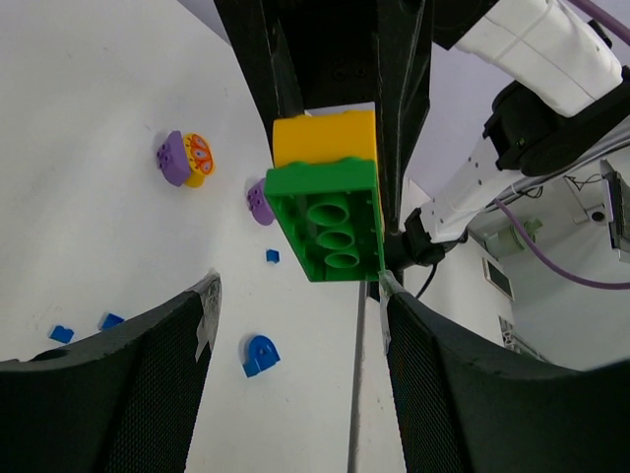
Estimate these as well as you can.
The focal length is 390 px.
Give me the range from the camera to point 343,356. I need it in inches. Format: JSON
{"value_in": 22.0}
Estimate how far from the lens point 76,129 is. I need it in inches. Format: JSON
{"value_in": 16.7}
Depth reading at the green brick seen at 329,222, in inches? Format: JSON
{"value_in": 4.8}
How long would a straight line from the green brick seen at 329,222 to point 402,366 be, in inches? Format: JSON
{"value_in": 1.9}
How far does point 402,366 lie from the point of view of this shot, in inches? Format: JSON
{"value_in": 4.5}
How far does point 621,268 lie from the point of view of this shot, in inches? Format: JSON
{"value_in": 41.2}
How far away does point 46,223 sit from the point where this was shot, in inches? Format: JSON
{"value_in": 14.3}
What distance separates point 162,49 from the camera, in inches? Format: JSON
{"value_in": 22.4}
